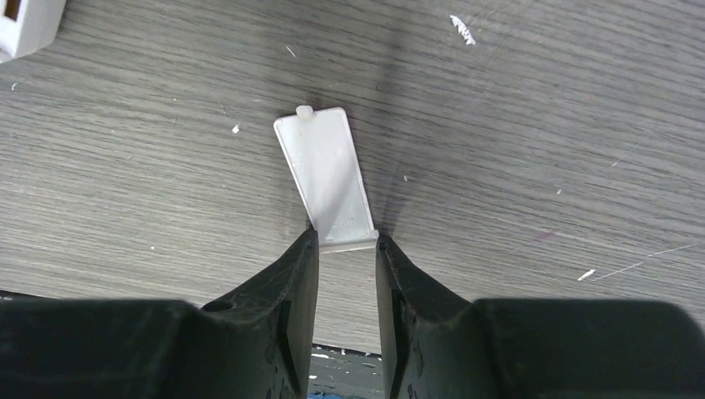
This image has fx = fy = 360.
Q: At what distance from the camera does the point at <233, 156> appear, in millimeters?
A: approx. 128 millimeters
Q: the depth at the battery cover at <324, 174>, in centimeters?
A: approx. 12.9 centimeters
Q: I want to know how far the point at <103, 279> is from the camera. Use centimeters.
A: approx. 17.6 centimeters
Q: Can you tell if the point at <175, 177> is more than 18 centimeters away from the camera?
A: no
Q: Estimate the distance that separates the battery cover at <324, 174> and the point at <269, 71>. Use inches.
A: approx. 1.6 inches
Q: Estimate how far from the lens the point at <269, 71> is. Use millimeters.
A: approx. 107 millimeters
